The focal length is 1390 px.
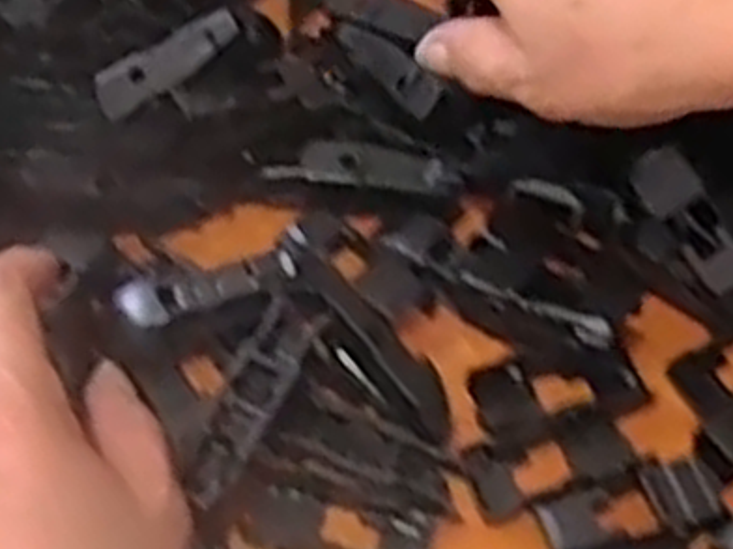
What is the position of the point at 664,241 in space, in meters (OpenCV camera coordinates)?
(0.093, -0.010, 0.445)

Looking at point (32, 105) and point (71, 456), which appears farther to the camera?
point (32, 105)

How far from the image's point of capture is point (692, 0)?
14.44 inches

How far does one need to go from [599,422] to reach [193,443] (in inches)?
4.96

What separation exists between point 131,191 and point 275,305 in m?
0.070

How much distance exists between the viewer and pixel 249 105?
1.516ft

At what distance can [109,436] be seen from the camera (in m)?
0.375

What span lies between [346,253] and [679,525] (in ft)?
0.455

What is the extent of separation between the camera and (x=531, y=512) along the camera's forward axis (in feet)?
1.335

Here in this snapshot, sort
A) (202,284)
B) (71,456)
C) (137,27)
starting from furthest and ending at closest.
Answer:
(137,27) > (202,284) > (71,456)

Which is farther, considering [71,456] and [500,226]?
[500,226]

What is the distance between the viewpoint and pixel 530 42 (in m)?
0.404

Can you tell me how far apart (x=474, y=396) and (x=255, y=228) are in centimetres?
9.4

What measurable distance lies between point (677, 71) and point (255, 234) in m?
0.154

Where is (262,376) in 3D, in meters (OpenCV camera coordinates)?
(-0.031, 0.030, 0.412)

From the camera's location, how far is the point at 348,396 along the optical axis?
0.433 metres

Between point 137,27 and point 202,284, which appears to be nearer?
point 202,284

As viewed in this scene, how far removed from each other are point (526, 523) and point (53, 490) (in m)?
0.145

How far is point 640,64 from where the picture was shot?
0.381m

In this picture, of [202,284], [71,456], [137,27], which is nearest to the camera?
[71,456]

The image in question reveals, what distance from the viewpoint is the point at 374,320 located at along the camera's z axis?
427mm

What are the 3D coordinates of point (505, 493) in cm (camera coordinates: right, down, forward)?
(4.1, 6.5, 41.6)

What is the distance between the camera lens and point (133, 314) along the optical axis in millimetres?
428
